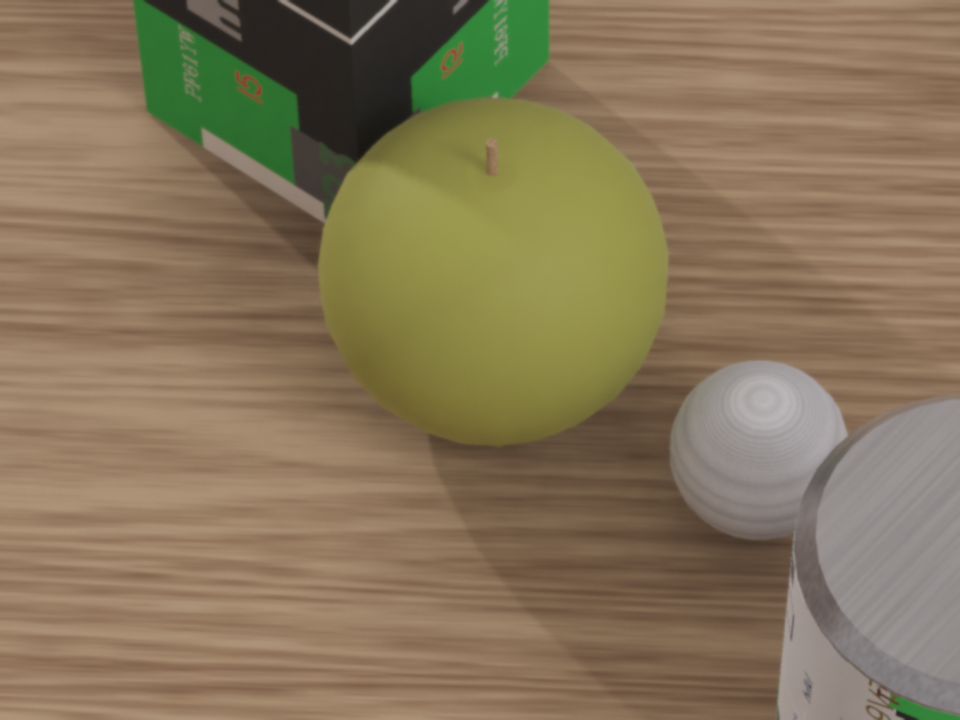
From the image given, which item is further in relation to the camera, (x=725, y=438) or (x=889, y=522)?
(x=725, y=438)

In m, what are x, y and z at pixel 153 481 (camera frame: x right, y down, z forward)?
(-0.074, 0.028, 0.903)

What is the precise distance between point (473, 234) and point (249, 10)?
0.085 meters

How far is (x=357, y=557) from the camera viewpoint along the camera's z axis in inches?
35.05

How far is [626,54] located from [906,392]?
0.392 feet

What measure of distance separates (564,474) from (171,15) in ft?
0.464

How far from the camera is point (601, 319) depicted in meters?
0.862

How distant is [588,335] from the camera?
86.1 cm

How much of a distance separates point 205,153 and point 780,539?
174 mm

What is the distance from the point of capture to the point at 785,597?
2.897 ft

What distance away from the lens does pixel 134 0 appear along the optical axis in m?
0.930

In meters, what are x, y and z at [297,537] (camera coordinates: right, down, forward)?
(-0.041, 0.040, 0.894)

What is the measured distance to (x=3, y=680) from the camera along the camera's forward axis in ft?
2.863

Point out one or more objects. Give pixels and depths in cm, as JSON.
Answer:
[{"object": "ball", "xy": [752, 446], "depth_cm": 86.2}]

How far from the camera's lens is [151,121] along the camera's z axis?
96.4 cm

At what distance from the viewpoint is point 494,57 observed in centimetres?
94.5

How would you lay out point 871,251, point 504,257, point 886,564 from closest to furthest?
point 886,564 < point 504,257 < point 871,251

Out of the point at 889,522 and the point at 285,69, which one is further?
the point at 285,69
